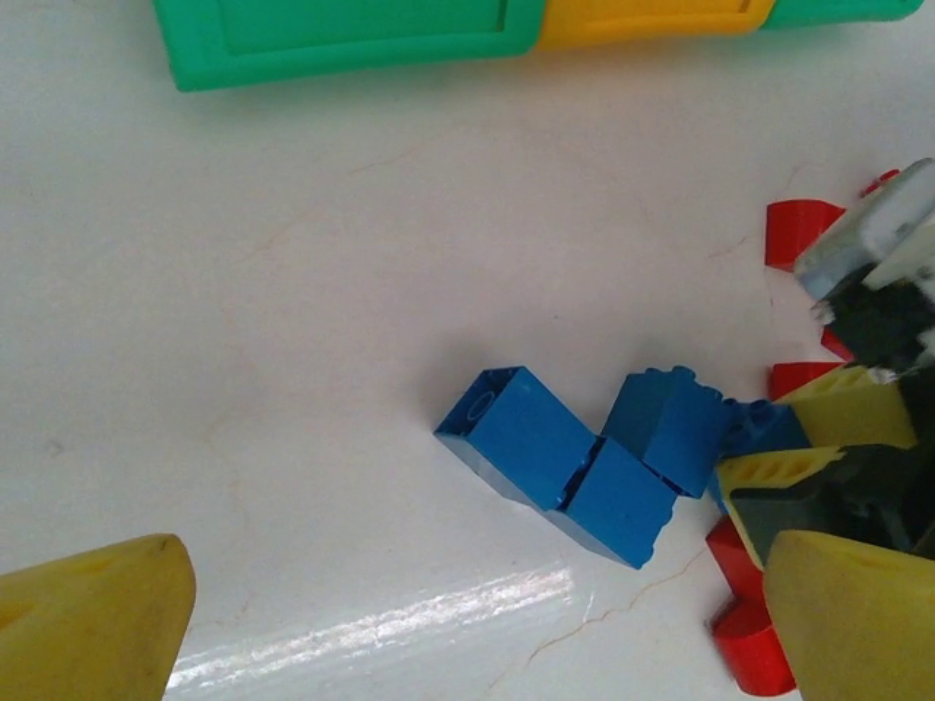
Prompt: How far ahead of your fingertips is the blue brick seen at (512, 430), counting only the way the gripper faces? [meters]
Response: roughly 0.088 m

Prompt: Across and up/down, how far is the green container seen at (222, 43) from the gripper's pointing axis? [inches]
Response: 2.7 in to the left, then 3.2 in up

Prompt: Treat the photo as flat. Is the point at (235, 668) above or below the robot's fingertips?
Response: below

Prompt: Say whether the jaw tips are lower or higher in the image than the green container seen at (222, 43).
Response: lower

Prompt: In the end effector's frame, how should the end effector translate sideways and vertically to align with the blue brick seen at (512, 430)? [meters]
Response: 0.012 m to the right, then 0.032 m down

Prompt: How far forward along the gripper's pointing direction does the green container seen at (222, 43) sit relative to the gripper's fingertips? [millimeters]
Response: roughly 106 mm

